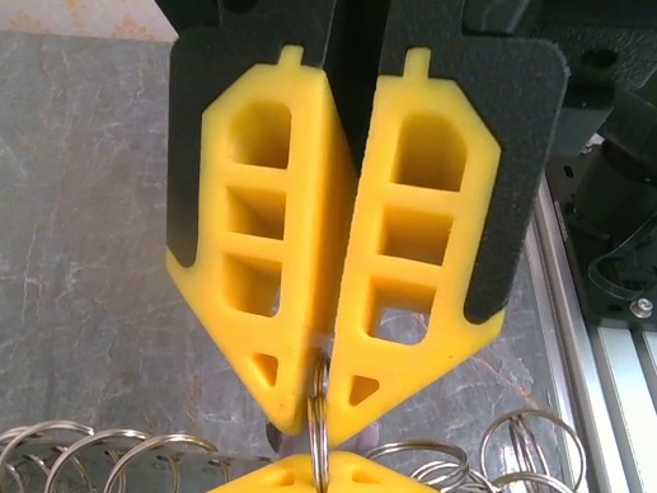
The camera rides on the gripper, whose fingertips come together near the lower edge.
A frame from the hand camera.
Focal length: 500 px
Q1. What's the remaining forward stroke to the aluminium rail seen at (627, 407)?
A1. 17.8 cm.

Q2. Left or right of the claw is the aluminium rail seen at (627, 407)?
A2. Right.

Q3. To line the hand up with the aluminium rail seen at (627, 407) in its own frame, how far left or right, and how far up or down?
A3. Right 18.8 cm / down 12.4 cm.

